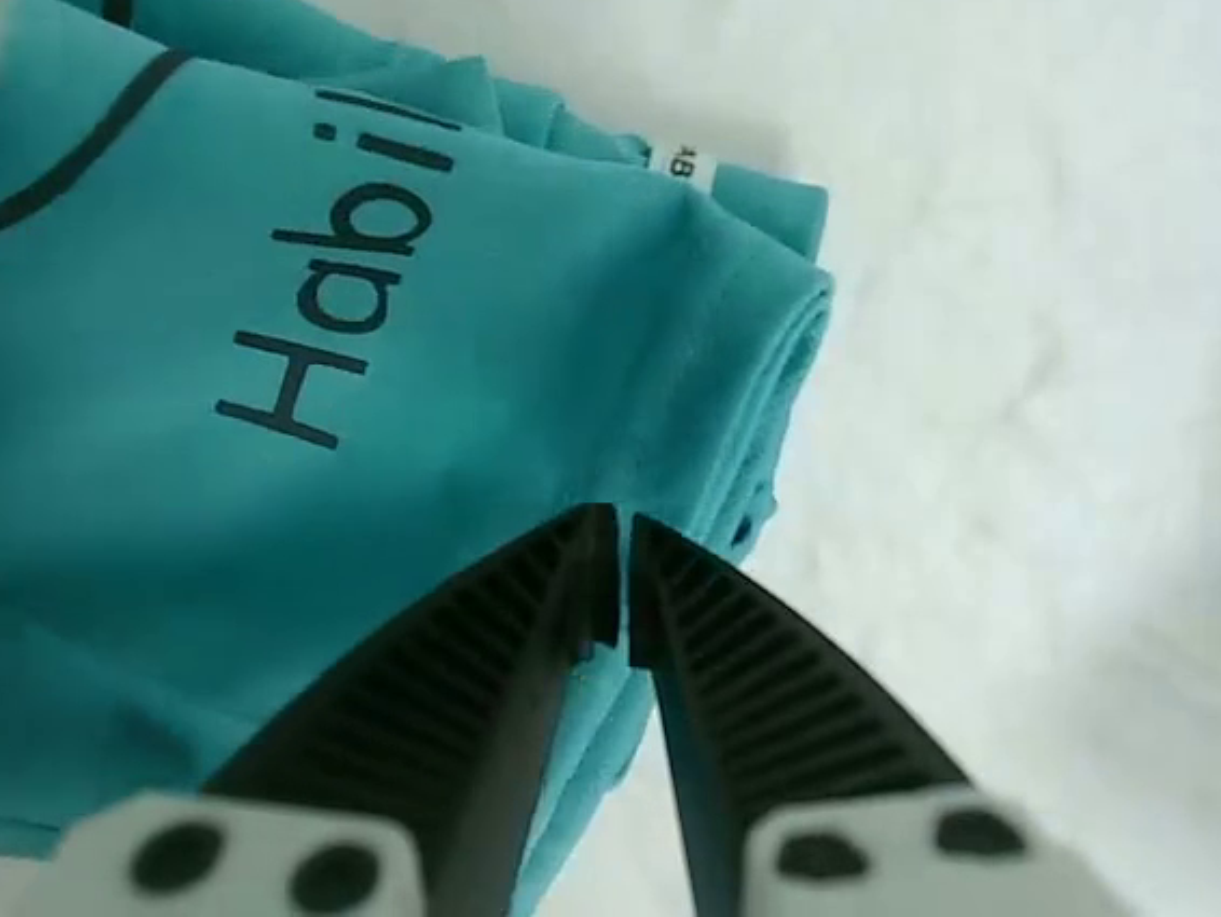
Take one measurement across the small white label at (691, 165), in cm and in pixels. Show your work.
True size ~ 1.1 cm
Edge pixels: (652, 148), (715, 176)
Size in pixels = sqrt((715 - 652)**2 + (176 - 148)**2) = 69 px
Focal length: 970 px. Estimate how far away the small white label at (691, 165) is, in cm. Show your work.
Depth = focal length * true size / size in pixels = 970 * 1.1 / 69 = 15.5 cm
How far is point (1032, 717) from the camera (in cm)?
18.0
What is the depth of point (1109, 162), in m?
0.158
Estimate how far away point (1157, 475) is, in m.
0.169
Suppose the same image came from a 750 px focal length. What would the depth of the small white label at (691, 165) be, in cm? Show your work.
Depth = focal length * true size / size in pixels = 750 * 1.1 / 69 = 12.0 cm
